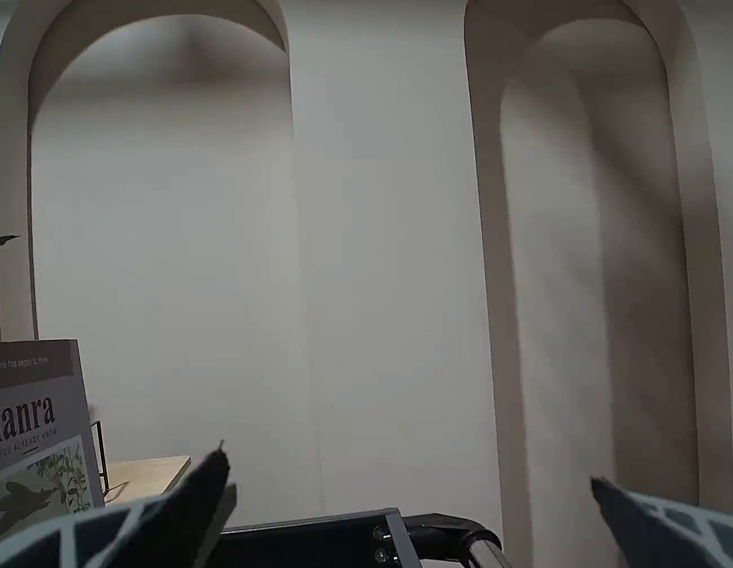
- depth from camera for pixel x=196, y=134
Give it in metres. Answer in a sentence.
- That's 1.67 m.
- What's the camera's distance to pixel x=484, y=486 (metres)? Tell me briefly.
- Roughly 1.47 m from the viewpoint.
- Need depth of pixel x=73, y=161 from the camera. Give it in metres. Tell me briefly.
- Maybe 1.63 m.
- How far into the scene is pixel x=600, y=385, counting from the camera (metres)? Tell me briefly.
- 1.73 m, roughly.
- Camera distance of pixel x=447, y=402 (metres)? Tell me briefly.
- Around 1.48 m.
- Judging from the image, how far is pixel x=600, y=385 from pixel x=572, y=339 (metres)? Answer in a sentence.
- I get 0.18 m.
